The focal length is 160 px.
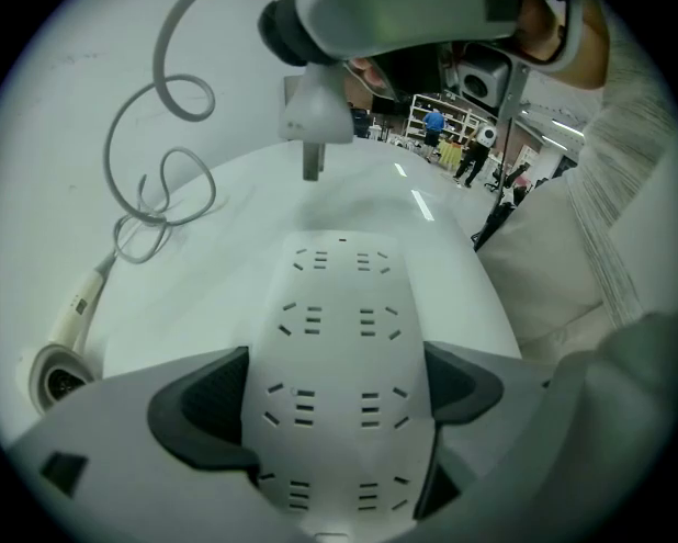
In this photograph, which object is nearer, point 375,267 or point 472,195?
point 375,267

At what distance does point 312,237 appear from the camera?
12.3cm

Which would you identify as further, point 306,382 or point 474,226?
point 474,226

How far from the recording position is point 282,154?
0.33m

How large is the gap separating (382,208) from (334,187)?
8.3 centimetres

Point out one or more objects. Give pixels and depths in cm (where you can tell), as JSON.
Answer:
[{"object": "power strip", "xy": [339, 309], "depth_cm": 8.9}, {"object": "plug", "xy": [313, 108]}]

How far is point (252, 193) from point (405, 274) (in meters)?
0.23

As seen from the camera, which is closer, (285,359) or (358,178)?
(285,359)

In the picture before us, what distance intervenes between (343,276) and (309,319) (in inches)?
1.32

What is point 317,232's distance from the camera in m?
0.13

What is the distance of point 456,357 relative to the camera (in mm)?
61

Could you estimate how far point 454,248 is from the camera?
16.9 centimetres

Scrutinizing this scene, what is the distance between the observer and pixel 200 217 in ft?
0.58

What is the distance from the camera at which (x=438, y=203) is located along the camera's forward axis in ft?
0.76

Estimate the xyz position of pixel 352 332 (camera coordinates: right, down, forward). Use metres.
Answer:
(0.007, 0.032, 0.082)

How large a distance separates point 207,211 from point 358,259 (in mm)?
221

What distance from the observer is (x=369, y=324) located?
85 millimetres

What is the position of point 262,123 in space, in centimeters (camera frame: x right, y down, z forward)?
(-30.9, -60.5, 50.0)
